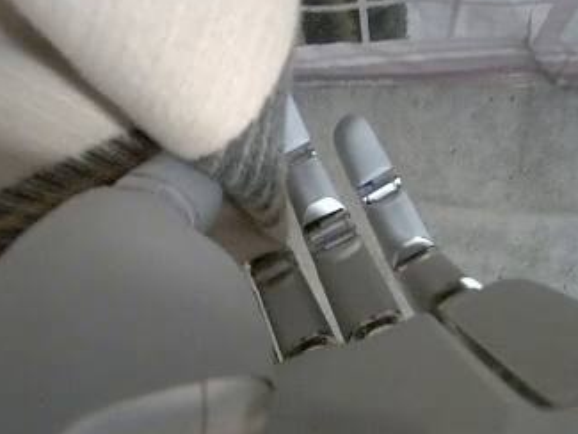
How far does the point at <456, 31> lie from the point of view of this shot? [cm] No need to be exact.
roughly 61 centimeters
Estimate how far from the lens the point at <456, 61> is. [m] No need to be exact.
roughly 0.68 meters
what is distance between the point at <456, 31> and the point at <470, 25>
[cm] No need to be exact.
roughly 2 centimeters
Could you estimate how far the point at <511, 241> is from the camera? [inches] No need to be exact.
roughly 28 inches
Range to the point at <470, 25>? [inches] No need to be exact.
roughly 24 inches
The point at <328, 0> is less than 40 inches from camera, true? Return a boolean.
true
